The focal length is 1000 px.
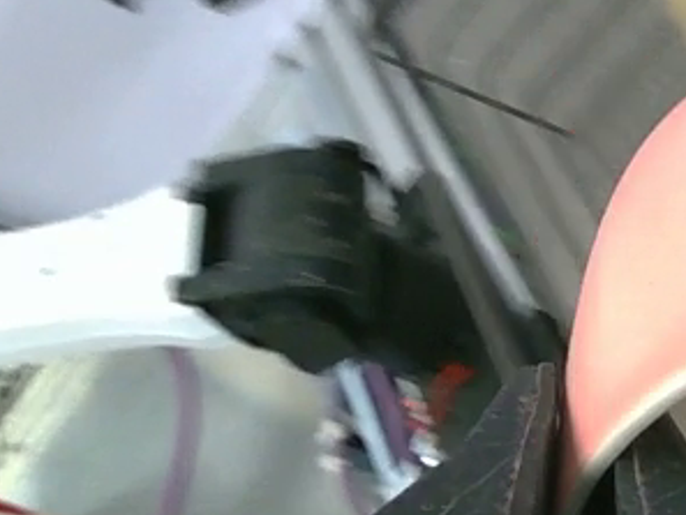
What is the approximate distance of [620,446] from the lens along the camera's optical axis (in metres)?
0.105

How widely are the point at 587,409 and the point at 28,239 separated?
40.1 cm

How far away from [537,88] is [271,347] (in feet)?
0.675

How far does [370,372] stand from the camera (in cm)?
57.2

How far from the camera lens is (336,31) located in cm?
72.3

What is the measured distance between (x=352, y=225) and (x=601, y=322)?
318mm

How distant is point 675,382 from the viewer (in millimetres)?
100

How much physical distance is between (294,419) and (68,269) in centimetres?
19.6

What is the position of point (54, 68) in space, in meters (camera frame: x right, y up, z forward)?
(-0.185, 0.126, 0.738)

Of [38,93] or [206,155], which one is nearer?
[38,93]

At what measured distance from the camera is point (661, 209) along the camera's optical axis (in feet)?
0.431

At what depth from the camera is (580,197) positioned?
48.6 cm

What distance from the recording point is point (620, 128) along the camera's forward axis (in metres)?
0.478

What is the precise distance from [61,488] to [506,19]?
20.03 inches

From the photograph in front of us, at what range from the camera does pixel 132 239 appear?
0.459 m

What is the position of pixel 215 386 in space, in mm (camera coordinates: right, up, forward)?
(-79, -86, 702)

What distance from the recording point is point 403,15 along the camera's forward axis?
672mm

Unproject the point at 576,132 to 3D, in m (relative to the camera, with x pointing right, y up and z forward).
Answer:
(0.119, 0.064, 0.501)

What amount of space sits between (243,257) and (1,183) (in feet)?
1.334
